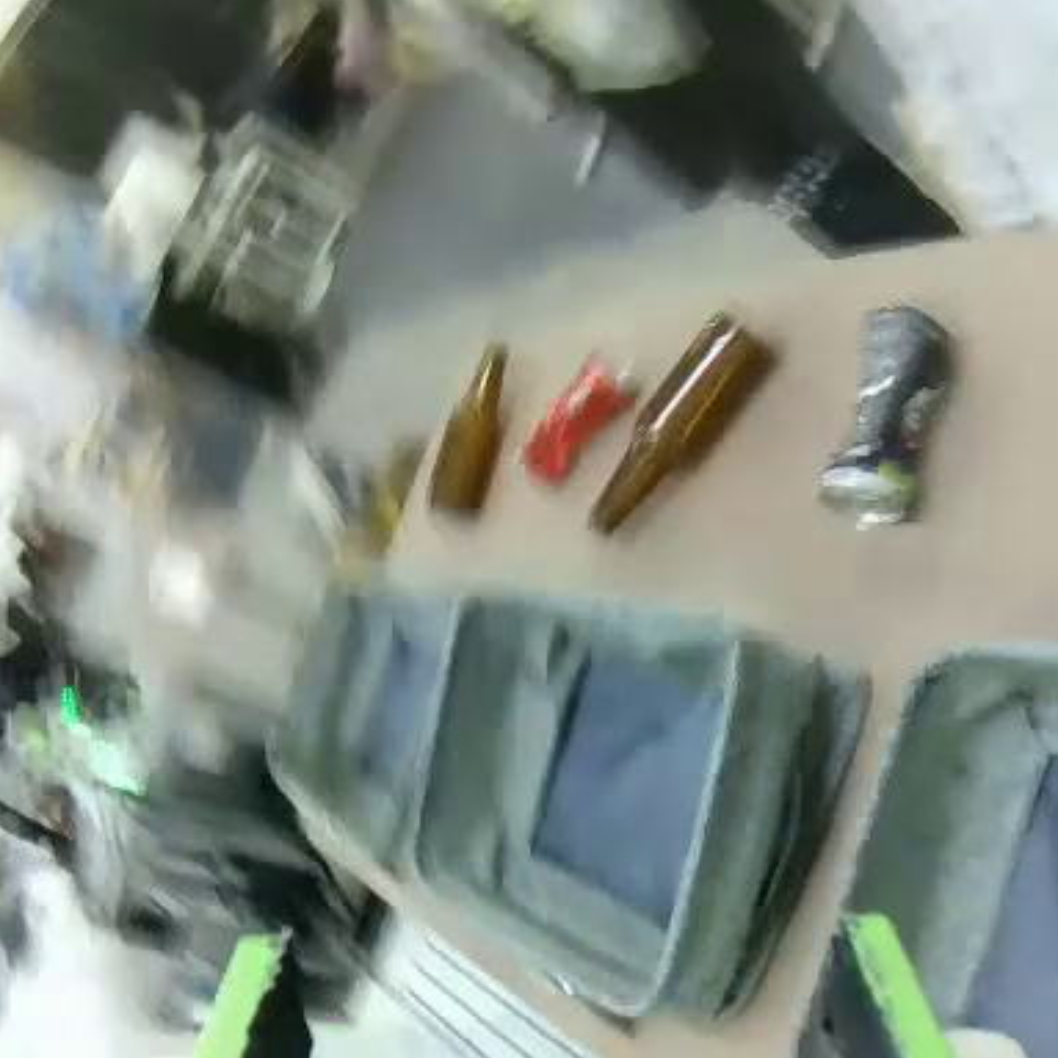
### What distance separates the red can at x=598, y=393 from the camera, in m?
0.839

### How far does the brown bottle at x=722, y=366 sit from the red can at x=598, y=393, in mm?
161

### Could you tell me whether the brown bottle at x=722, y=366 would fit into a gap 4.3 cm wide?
No

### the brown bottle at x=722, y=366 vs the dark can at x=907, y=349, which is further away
brown bottle

